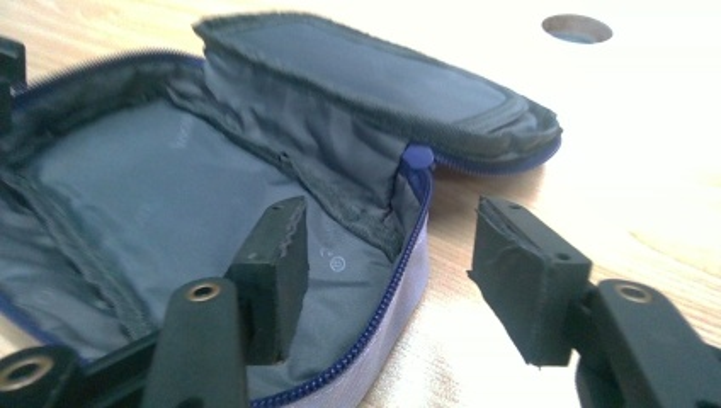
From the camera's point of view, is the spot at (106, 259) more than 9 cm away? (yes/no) Yes
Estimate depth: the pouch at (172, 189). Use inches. Approximately 7 in.
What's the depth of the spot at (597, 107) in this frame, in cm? Looks like 22 cm.
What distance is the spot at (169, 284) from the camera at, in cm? 15 cm from the camera.
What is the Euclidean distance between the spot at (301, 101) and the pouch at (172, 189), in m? About 0.08 m, straight-line.
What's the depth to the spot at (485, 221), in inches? The depth is 4 in.
